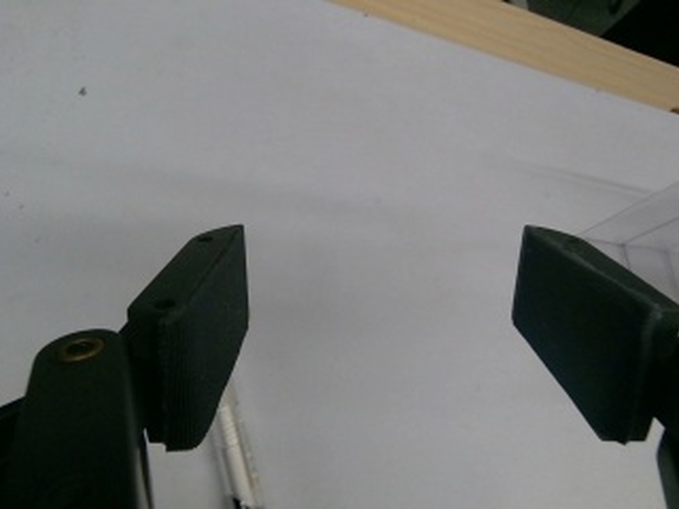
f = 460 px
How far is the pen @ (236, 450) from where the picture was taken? The pen @ (236, 450) sits about 0.169 m away.
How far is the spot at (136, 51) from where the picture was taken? The spot at (136, 51) sits about 0.225 m away.
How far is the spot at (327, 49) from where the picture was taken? The spot at (327, 49) sits about 0.270 m away.
